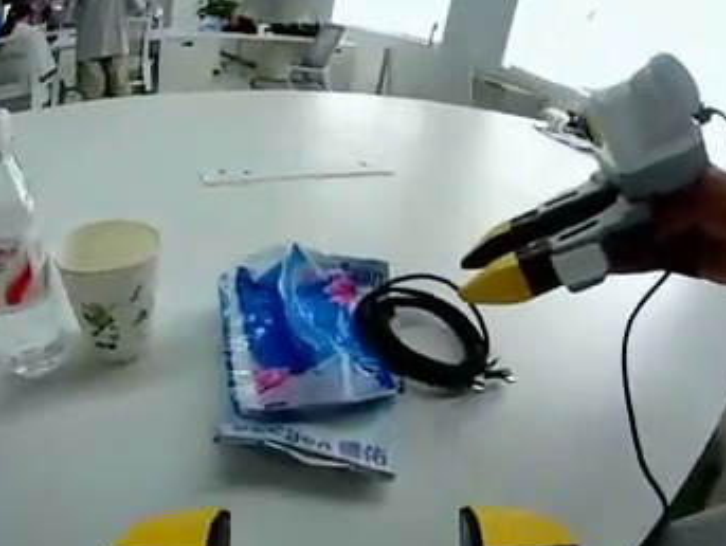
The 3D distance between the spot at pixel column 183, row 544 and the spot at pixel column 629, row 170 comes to 261 mm.
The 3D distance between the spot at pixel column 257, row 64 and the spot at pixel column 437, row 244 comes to 3872 mm.
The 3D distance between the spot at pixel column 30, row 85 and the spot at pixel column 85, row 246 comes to 2587 mm.
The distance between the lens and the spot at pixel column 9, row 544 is 145 mm.
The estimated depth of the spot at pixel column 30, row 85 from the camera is 1868 mm.
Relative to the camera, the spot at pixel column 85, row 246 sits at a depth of 258 mm.
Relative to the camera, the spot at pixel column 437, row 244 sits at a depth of 508 mm.
